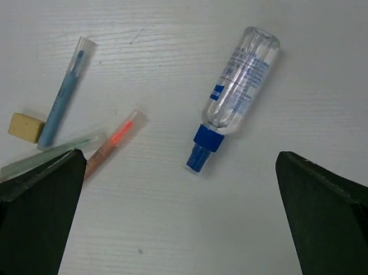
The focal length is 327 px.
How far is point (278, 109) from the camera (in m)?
0.279
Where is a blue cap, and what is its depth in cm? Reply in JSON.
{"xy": [208, 139], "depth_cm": 26.8}
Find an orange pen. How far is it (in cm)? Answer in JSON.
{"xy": [116, 140], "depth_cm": 30.6}
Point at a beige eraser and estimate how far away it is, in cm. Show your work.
Pixel: (26, 127)
Opposite edges: (22, 139), (29, 116)
Apparent size = √((29 - 22)² + (139 - 116)²) = 24 px
Physical size ≈ 2.5 cm
Distance from the camera = focal length × physical size / apparent size = 327 × 2.5 / 24 = 34.1 cm
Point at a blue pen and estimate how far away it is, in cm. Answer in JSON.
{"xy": [67, 92], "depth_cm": 31.7}
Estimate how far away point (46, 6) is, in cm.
33.1
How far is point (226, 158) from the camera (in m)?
0.287
